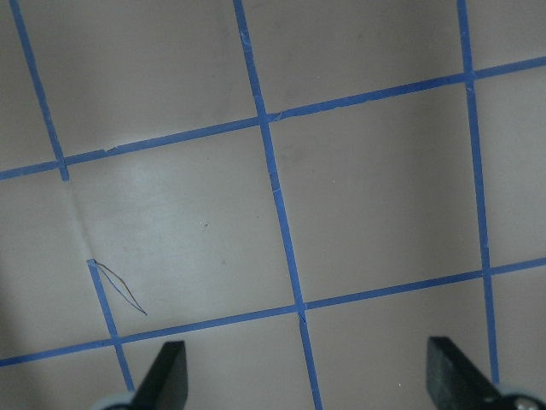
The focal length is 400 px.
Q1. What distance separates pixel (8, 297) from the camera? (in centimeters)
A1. 50.9 centimeters

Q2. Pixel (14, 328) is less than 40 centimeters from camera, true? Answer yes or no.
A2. no

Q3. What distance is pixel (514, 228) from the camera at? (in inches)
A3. 19.1 inches

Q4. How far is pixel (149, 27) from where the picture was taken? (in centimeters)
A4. 43.9 centimeters

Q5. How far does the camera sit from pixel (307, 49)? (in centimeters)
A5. 44.3 centimeters

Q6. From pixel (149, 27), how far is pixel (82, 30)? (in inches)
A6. 3.0 inches

